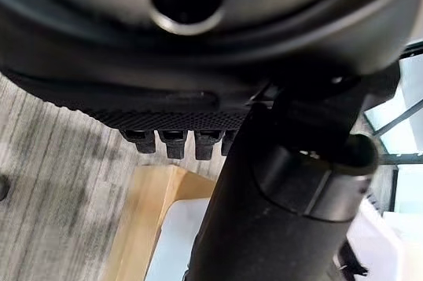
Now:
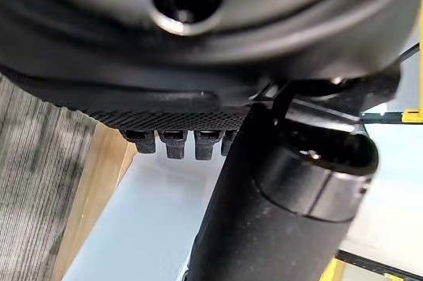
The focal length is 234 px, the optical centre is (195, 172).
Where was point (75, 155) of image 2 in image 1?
[110, 214]
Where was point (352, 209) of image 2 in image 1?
on the gripper
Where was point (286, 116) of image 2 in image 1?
on the gripper
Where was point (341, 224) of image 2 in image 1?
on the gripper
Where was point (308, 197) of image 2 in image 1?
moved
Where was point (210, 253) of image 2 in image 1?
on the gripper
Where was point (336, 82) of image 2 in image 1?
on the gripper
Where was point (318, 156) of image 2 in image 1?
on the gripper
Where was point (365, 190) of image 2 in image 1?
on the gripper
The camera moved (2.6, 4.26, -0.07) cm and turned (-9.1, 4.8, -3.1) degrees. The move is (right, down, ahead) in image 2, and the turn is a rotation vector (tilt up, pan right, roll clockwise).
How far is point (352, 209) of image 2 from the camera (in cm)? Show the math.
Same point in image 1: it moves with the camera, so can't triangulate
Depth by eye ≈ 6.2 cm
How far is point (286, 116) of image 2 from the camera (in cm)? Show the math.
Same point in image 1: it moves with the camera, so can't triangulate
Depth by eye ≈ 6.1 cm
